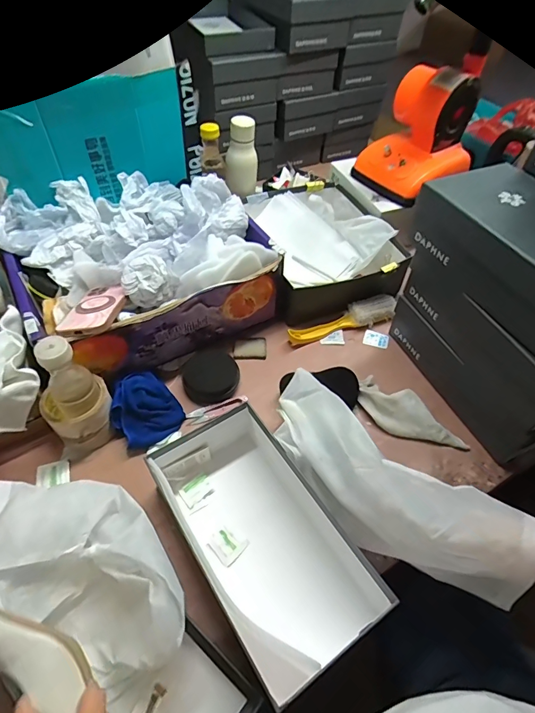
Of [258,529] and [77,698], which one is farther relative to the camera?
[258,529]

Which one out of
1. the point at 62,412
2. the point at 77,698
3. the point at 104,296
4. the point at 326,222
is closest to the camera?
the point at 77,698

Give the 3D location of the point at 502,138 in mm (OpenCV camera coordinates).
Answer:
(493, -458, 861)

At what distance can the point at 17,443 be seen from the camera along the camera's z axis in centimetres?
59.2

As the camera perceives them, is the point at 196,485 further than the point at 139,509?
Yes

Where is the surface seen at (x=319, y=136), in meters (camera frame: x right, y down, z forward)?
(0.137, -0.576, 1.074)

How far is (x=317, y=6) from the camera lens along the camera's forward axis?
2.705 feet

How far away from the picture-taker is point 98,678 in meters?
0.435

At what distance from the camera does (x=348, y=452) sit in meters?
0.502

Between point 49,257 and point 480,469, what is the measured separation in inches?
28.84

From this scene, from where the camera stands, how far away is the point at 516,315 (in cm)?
49.9

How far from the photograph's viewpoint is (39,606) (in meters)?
0.456

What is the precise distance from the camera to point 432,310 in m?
0.643

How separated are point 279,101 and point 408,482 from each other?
891mm

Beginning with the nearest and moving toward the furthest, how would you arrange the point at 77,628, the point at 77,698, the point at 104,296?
the point at 77,698
the point at 77,628
the point at 104,296

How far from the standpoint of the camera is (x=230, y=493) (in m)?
0.576

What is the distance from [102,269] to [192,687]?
56.8cm

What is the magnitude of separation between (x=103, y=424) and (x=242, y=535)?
0.250 m

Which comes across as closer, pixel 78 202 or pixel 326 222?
pixel 78 202

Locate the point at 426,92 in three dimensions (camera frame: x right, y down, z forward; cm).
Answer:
(29.7, -49.1, 76.3)

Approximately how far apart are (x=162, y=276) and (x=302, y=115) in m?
0.640

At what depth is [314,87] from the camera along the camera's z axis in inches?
37.92

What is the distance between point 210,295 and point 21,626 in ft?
1.490
